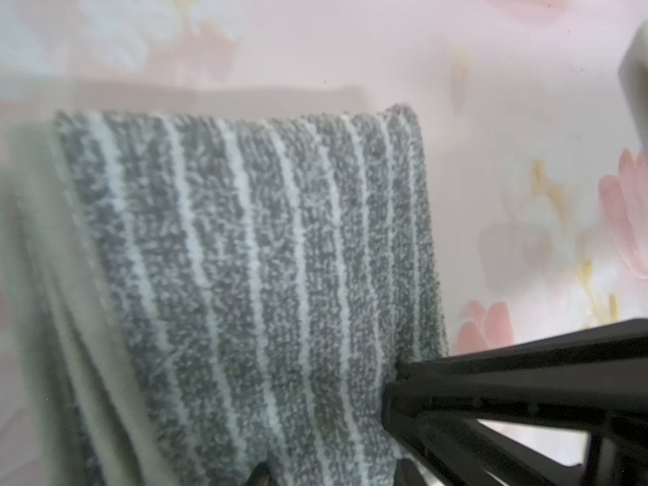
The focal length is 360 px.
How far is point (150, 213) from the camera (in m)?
0.09
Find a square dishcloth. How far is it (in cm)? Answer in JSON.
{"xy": [249, 297], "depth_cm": 10.1}
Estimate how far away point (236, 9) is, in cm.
13.1
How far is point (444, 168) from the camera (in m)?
0.18
